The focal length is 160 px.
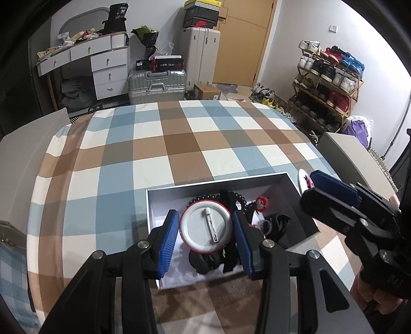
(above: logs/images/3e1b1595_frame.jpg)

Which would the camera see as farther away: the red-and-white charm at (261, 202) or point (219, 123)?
point (219, 123)
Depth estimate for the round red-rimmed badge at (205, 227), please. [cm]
11.6 centimeters
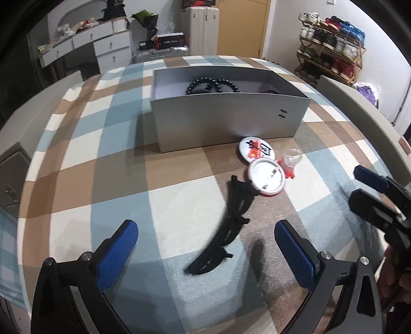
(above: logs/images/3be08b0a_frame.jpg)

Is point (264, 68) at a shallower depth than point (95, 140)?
no
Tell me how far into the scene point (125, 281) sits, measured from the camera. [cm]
9.0 centimeters
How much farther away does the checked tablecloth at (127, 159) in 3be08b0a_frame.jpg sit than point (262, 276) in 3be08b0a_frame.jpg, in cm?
6.6 centimeters
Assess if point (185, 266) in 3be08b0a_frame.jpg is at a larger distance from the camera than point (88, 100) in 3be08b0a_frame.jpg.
no
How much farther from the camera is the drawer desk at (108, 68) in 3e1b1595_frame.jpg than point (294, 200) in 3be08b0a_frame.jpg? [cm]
80.7 centimeters
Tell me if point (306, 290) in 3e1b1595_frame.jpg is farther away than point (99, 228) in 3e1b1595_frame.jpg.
no
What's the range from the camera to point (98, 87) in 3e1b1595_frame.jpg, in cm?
103.8 centimeters
